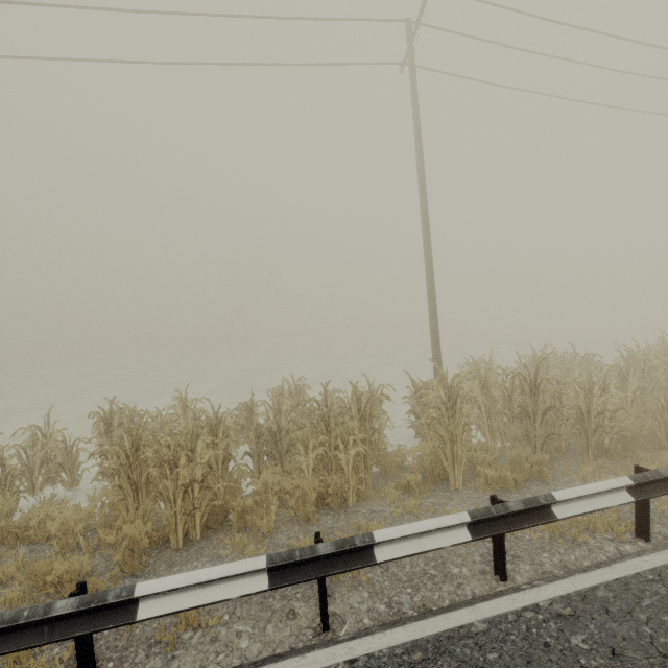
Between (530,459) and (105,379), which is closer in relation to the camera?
(530,459)

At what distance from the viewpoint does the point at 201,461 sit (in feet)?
15.7

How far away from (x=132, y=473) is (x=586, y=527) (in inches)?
249

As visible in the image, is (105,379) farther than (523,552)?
Yes

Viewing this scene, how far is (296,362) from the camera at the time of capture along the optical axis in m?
29.5

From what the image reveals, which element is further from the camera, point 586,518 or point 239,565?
point 586,518

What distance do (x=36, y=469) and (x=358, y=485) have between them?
7.05 m

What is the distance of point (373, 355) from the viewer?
3050 centimetres

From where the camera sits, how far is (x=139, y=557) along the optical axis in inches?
165

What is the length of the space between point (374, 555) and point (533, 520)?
175 cm

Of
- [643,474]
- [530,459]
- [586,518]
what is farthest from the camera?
[530,459]

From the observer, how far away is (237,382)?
70.0 ft

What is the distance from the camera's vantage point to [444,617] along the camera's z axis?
3.15 meters

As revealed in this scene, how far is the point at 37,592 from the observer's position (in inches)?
151

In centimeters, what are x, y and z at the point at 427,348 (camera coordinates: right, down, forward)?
(921, 139, 3294)

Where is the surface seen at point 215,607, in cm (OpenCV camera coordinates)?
(-129, 298, 363)

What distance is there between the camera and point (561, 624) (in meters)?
2.97

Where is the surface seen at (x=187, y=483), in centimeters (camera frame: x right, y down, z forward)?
(-206, 210, 468)

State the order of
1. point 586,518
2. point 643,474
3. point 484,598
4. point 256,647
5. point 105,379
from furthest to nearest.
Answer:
point 105,379 > point 586,518 > point 643,474 > point 484,598 > point 256,647
